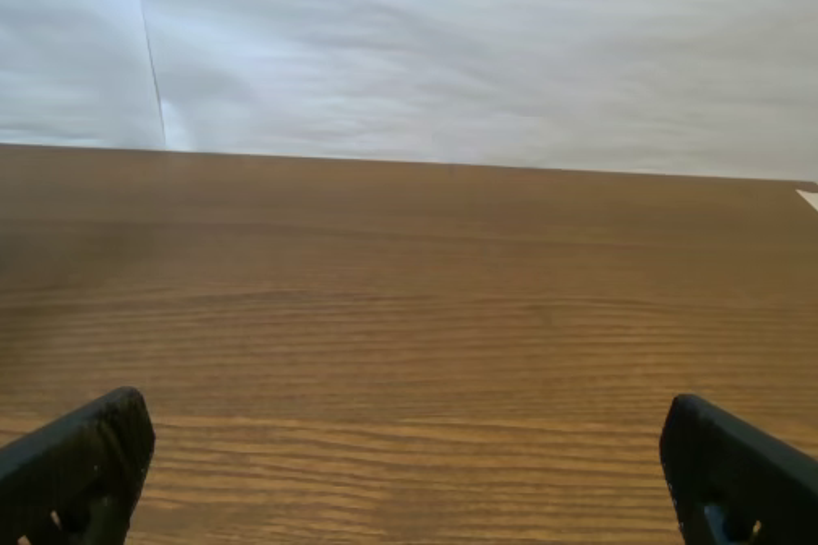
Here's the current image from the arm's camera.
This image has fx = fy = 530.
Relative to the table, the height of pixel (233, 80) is 9 centimeters.
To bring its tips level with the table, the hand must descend 17 centimeters.
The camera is 25 centimeters above the table.
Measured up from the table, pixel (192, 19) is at 15 centimeters.
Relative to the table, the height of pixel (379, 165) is 0 centimeters.
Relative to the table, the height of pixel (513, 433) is 0 centimeters.
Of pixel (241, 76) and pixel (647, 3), pixel (241, 76) is lower.
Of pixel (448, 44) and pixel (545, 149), pixel (545, 149) is lower.
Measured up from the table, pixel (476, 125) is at 5 centimeters.
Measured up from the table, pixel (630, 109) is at 8 centimeters.
